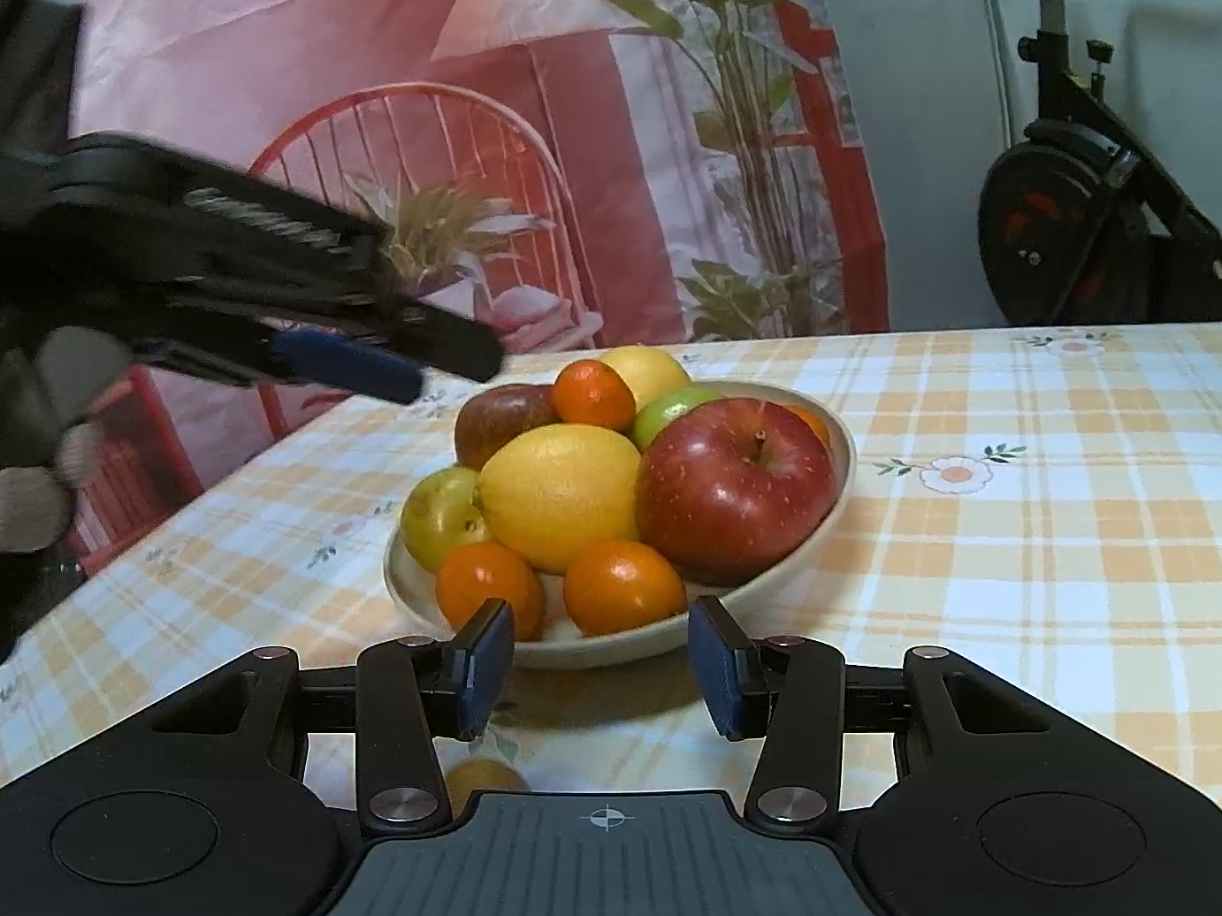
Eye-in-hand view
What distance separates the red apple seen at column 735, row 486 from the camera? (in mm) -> The depth is 194mm.
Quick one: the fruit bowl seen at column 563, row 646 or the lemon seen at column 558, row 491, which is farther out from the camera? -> The farther one is the lemon.
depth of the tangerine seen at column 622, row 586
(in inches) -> Depth: 7.8in.
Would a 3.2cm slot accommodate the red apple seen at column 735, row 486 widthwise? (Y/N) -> N.
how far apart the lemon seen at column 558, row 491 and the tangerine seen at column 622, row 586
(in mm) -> Roughly 47mm.
